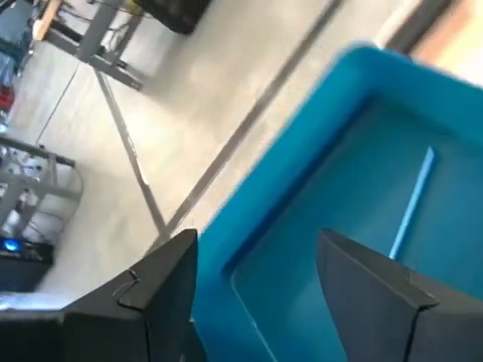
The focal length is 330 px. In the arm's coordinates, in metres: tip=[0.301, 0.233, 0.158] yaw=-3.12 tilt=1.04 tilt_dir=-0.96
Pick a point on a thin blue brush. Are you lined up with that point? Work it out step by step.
Thin blue brush: pixel (412, 205)
Going straight down, the gripper lands at: (417, 291)
Gap right in the image ≈ 0.011 m
Gap up in the image ≈ 0.060 m
Image right, in the arm's axes = (cos(yaw), sin(yaw)) = (cos(-3.12), sin(-3.12)) = (-1.000, -0.022)
Image up, in the arm's axes = (-sin(yaw), cos(yaw)) = (0.022, -1.000)
Move = gap right * image right + gap up * image up = 0.011 * (-1.000, -0.022) + 0.060 * (0.022, -1.000) = (-0.010, -0.060) m
New position = tip + move = (0.301, 0.233) + (-0.010, -0.060) = (0.291, 0.173) m
Distance to move = sqrt((-0.010)^2 + (-0.060)^2) = 0.061 m
Lined up (within 0.02 m)? 0.061 >= 0.02, so no
